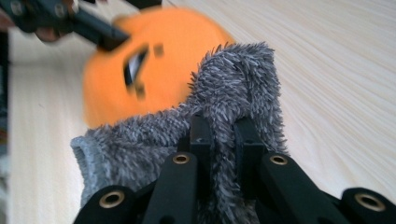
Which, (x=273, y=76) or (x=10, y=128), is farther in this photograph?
(x=10, y=128)

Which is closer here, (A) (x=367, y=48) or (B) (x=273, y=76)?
(B) (x=273, y=76)

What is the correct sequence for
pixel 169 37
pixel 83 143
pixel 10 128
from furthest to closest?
pixel 10 128
pixel 169 37
pixel 83 143

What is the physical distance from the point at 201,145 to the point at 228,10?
0.331 metres

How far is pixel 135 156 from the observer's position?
0.296 ft

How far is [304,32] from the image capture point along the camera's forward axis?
292mm

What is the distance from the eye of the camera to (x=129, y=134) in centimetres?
9.6

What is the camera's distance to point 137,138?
0.096m

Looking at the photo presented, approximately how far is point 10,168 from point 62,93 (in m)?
0.092

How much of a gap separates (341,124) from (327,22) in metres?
0.195

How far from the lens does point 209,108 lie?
92 mm

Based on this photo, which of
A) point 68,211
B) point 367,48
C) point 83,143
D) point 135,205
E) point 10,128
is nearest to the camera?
point 135,205

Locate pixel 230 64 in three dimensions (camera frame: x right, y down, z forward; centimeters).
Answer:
(1.6, -2.2, 9.5)

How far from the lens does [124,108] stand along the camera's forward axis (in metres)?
0.122

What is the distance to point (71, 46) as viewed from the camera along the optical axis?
0.298 meters

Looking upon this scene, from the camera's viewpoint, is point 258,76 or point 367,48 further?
point 367,48

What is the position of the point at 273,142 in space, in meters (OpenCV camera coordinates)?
(0.035, 0.014, 0.094)

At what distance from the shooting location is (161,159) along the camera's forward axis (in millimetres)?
90

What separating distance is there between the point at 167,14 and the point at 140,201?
0.121 m

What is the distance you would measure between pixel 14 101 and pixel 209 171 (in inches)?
10.72

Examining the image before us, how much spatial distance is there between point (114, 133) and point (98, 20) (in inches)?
3.49

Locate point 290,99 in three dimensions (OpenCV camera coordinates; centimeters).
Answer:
(9.9, -1.3, 21.7)

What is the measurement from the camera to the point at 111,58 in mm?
143
